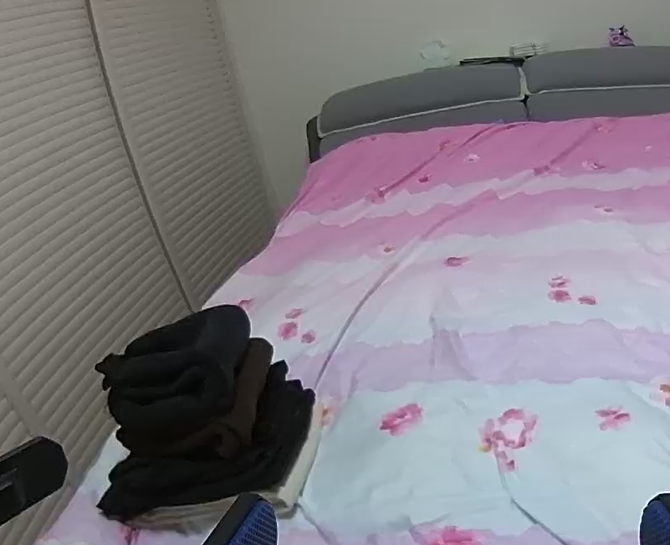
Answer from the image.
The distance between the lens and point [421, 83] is 2.14 meters.
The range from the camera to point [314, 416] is 0.85 meters.
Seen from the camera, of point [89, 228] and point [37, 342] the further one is point [89, 228].
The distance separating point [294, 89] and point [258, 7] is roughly 0.50 meters.
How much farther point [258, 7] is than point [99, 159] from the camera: 0.68 meters.
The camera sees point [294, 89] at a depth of 2.53 meters.
